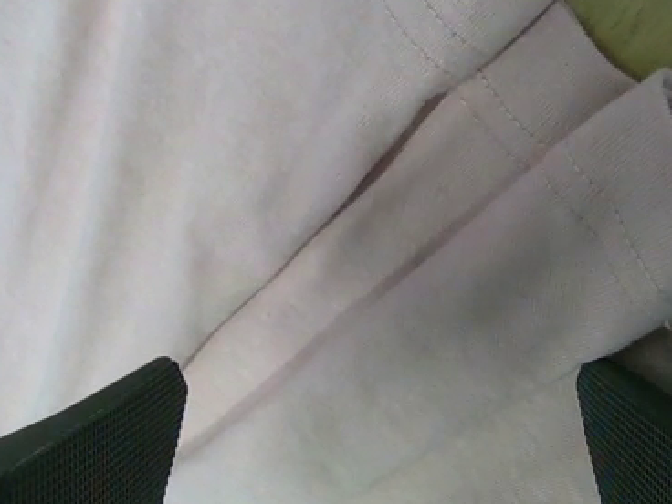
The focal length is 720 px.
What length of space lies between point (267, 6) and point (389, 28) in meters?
0.031

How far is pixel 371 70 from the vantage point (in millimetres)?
150

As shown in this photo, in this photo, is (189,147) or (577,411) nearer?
(577,411)

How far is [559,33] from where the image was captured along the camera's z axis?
12.7cm

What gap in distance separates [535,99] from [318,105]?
49mm

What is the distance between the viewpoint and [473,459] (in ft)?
0.567

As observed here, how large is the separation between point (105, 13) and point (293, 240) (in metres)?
0.074

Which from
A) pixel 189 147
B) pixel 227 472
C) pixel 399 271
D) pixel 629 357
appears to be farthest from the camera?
pixel 227 472

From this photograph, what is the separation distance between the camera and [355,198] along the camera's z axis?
167 mm

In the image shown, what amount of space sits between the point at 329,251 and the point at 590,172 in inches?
2.71

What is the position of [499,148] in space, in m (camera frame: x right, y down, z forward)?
(0.032, -0.020, 0.140)

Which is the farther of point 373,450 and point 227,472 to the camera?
point 227,472

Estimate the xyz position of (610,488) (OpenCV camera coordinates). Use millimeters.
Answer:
(50, 43, 125)

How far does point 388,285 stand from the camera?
16.7cm

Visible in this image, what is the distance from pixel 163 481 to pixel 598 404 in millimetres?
86

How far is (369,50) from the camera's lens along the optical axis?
148 millimetres

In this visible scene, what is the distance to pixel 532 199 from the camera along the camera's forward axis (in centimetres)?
13.6

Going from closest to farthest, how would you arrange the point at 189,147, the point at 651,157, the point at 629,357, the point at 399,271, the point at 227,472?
the point at 651,157 < the point at 629,357 < the point at 399,271 < the point at 189,147 < the point at 227,472

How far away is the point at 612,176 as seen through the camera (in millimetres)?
120

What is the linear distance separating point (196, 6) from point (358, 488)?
0.424ft

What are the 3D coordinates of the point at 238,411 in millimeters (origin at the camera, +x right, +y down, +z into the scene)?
(-28, 46, 211)

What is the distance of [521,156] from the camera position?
13.7 centimetres

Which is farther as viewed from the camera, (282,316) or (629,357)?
(282,316)
